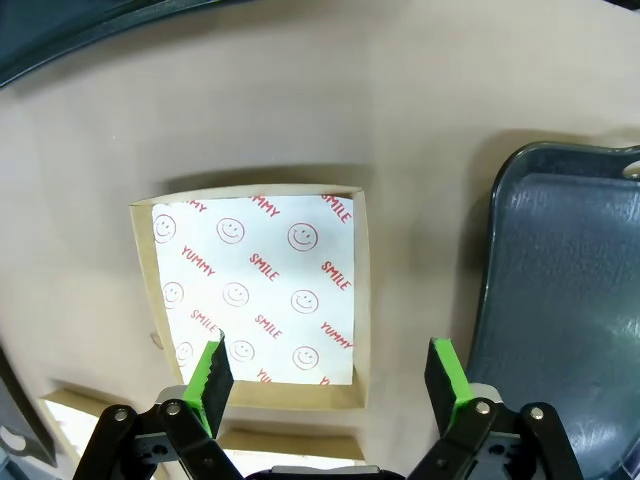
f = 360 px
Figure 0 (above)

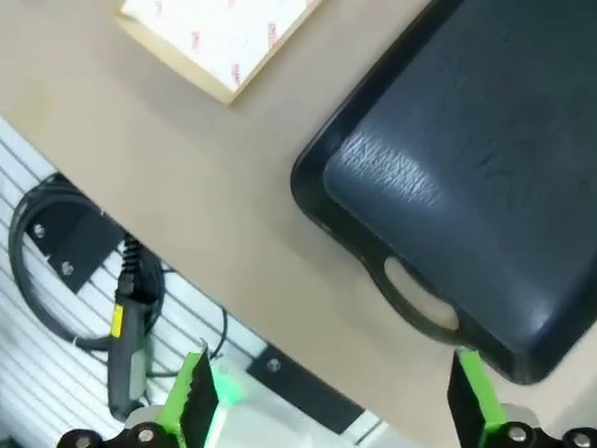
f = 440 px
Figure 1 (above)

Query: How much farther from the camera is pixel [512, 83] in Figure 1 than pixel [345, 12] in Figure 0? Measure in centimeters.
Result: 14.4
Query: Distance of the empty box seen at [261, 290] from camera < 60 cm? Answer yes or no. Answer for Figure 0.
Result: yes
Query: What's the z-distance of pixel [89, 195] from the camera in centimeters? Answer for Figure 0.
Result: 21.4
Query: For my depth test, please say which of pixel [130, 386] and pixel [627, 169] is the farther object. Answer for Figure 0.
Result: pixel [130, 386]
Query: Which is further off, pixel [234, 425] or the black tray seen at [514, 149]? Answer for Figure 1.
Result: pixel [234, 425]
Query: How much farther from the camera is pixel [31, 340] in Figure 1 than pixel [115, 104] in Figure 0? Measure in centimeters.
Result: 34.0
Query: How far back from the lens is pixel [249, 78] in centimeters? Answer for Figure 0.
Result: 18.2
